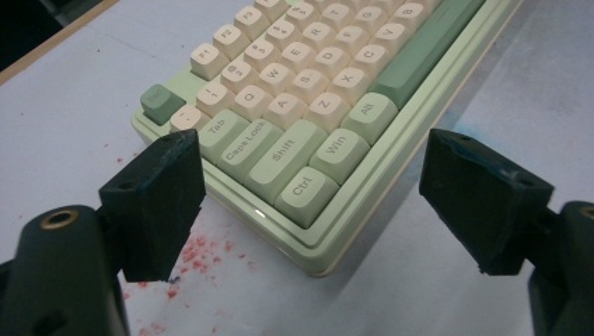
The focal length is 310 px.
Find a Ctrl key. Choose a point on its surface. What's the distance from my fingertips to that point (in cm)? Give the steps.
Where the fingertips would meet: at (310, 155), depth ~ 10.8 cm
Ctrl key: at (310, 191), depth ~ 12.0 cm
Forward = object depth - fingertip depth = 12.0 - 10.8 = 1.2 cm
Right of the fingertips ~ 0.0 cm
Down from the fingertips ~ 1.4 cm
Straight-line distance = sqrt(forward**2 + right**2 + down**2) = sqrt(1.2**2 + 0.0**2 + 1.4**2) = 1.8 cm
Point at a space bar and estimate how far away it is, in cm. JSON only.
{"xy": [406, 70], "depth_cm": 14.3}
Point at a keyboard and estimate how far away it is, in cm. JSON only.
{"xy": [313, 94], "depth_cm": 15.0}
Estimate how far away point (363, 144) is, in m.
0.13
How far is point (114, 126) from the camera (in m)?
0.23
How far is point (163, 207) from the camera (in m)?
0.08
